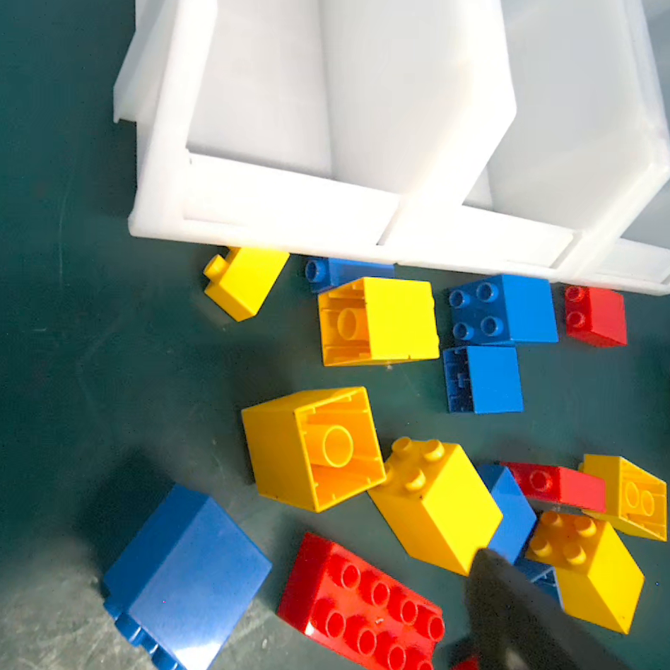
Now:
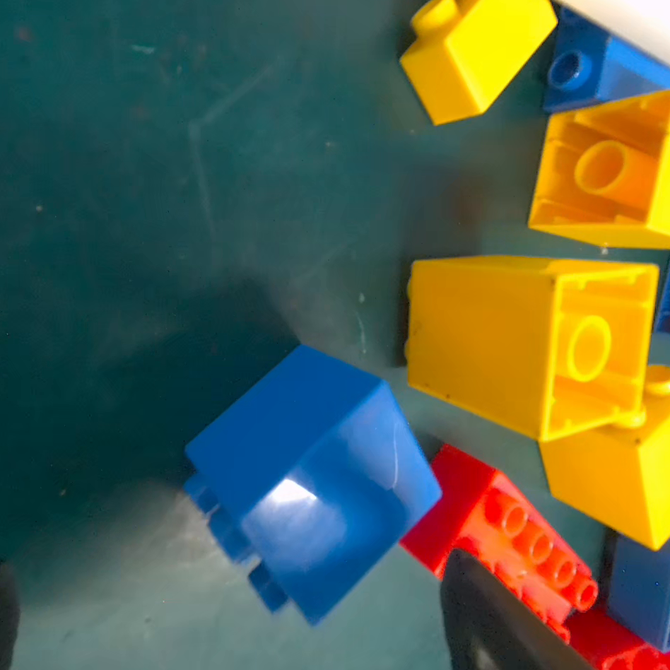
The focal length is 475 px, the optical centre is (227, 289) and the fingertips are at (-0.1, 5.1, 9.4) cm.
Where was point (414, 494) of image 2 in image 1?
[248, 573]
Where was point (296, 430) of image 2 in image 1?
[160, 548]
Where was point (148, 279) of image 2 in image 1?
[61, 465]
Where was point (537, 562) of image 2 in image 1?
[383, 607]
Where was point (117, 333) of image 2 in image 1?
[46, 506]
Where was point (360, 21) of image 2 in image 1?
[174, 278]
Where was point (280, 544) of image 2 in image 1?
[166, 632]
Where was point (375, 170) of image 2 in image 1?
[204, 358]
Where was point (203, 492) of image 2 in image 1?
[115, 609]
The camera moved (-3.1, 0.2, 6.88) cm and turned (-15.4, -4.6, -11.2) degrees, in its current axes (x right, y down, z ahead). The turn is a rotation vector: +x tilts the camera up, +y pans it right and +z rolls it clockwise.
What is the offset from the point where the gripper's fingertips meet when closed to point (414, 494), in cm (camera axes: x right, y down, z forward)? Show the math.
In image 1: (248, 573)
Lens distortion: small
Corrected for the turn = (248, 573) rotated by (15.4, 4.6, 11.2) degrees = (244, 424)
Disparity in x = 244 - 414 = -170 px
Pixels from centre = 244 - 227 = 17 px
Depth = (focal length · move right - pixels from centre · move ahead) / disparity = (475 · (-3.1) - 17 · 6.88) / (-170) = (-1472.5 - 116.96) / (-170) = -1589.46 / (-170) = 9.3 cm
Right of the camera ≈ 3.7 cm
Down from the camera ≈ 3.7 cm
Offset = (right, down, depth) - fingertips = (3.7, 3.7, 9.3) - (-0.1, 5.1, 9.4) = (3.8, -1.4, -0.1) cm
Between the fingers? maybe
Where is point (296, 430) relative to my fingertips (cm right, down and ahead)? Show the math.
In image 1: (160, 548)
Lens distortion: small
Corrected for the turn = (160, 548) rotated by (15.4, 4.6, 11.2) degrees = (171, 387)
Disparity in x = 171 - 296 = -125 px
Pixels from centre = 171 - 227 = -56 px
Depth = (focal length · move right - pixels from centre · move ahead) / disparity = (475 · (-3.1) - (-56) · 6.88) / (-125) = (-1472.5 - (-385.28)) / (-125) = -1087.22 / (-125) = 8.7 cm
Right of the camera ≈ 1.3 cm
Down from the camera ≈ 2.4 cm
Offset = (right, down, depth) - fingertips = (1.3, 2.4, 8.7) - (-0.1, 5.1, 9.4) = (1.4, -2.7, -0.7) cm
Between the fingers? no
